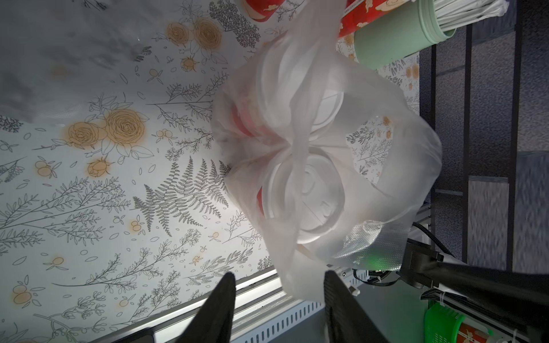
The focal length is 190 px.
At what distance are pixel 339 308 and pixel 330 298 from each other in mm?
11

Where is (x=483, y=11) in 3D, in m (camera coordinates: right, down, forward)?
(0.364, -0.264, 0.340)

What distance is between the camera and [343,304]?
7.2cm

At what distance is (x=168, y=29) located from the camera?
0.267 metres

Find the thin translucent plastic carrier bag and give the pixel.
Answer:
(385,166)

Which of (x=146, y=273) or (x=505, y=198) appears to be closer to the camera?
(x=146, y=273)

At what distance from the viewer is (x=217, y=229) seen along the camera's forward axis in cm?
31.2

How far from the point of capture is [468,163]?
57.5cm

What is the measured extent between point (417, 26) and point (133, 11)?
45.1 centimetres

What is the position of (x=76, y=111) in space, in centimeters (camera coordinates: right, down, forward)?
(-23.4, -6.5, 22.5)

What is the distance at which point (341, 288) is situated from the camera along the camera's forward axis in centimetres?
8.0

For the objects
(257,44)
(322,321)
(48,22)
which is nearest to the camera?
(48,22)

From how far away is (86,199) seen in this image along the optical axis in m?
0.233

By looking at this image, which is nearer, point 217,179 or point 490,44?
point 217,179

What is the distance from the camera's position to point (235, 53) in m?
0.314

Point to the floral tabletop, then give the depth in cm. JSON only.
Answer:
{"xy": [118, 184], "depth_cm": 24.7}

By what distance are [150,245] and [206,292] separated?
114 millimetres

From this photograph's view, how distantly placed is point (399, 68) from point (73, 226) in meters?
0.742

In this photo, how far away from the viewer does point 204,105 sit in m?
0.294
